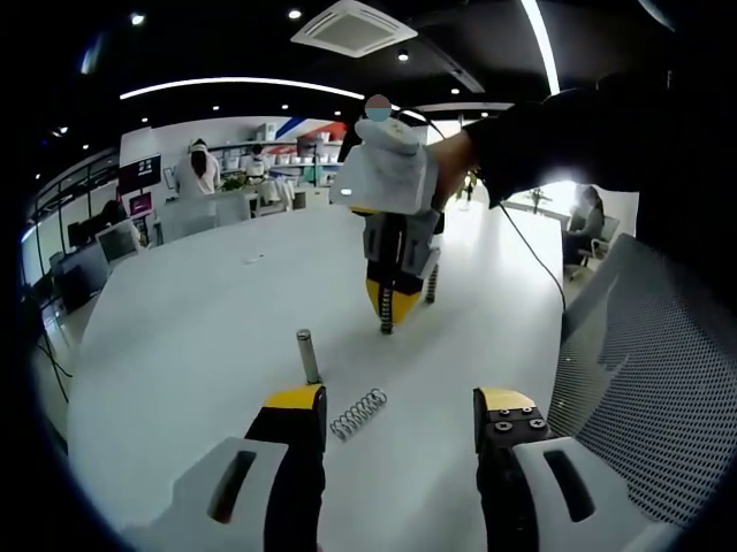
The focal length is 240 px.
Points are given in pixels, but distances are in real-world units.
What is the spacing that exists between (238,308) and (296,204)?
261.1cm

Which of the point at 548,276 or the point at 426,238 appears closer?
the point at 426,238

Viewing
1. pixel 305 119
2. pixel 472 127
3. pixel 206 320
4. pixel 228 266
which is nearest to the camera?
pixel 472 127

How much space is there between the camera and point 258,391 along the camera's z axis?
18.5cm

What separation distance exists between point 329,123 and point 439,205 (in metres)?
4.730

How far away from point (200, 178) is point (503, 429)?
214.1 centimetres

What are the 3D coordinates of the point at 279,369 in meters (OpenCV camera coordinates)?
(-0.107, 0.087, 0.215)

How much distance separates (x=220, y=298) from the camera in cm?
33.1

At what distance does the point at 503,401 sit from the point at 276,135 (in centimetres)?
453.5

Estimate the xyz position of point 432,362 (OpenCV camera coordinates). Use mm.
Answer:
(48, 84, 241)

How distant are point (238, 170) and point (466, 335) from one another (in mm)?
3971

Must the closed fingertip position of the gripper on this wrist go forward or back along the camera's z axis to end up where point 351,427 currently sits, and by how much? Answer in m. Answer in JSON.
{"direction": "forward", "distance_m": 0.050}

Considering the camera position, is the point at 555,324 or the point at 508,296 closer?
the point at 555,324

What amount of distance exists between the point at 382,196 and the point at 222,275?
41.4 cm

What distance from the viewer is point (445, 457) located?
14.2 centimetres

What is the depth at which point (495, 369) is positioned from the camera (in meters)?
0.228

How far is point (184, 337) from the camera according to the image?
0.756ft

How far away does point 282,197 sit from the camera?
230.8 cm

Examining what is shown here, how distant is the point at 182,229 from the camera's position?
759mm

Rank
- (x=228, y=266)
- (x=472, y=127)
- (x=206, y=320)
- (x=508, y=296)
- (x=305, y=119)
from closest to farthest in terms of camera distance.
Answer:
1. (x=472, y=127)
2. (x=206, y=320)
3. (x=508, y=296)
4. (x=228, y=266)
5. (x=305, y=119)

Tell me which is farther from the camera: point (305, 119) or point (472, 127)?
point (305, 119)

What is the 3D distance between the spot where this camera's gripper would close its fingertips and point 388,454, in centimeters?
7.3

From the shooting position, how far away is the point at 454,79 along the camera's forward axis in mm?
2858

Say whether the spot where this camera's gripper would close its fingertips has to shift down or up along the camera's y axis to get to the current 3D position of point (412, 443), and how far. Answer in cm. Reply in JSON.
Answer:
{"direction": "down", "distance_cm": 6.4}

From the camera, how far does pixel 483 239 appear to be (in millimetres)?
736

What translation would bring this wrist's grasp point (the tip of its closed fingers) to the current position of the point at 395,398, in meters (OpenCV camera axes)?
(0.005, 0.044, 0.081)

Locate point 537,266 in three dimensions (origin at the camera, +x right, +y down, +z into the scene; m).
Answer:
(0.391, -0.043, 0.541)
